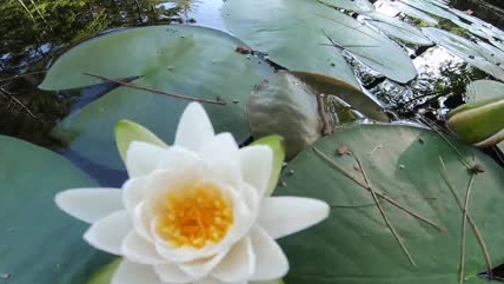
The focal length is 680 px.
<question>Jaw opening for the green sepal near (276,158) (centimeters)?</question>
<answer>1.4 centimeters.</answer>
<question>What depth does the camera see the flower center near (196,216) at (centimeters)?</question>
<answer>25.8 centimeters.</answer>
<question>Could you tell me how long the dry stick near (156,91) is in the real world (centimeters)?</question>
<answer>8.9 centimeters.</answer>
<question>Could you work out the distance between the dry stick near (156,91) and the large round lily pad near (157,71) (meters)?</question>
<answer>0.024 meters.</answer>
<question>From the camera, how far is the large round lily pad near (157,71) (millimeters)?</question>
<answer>432 millimeters.</answer>
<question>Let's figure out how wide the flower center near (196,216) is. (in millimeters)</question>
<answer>29 millimeters.</answer>
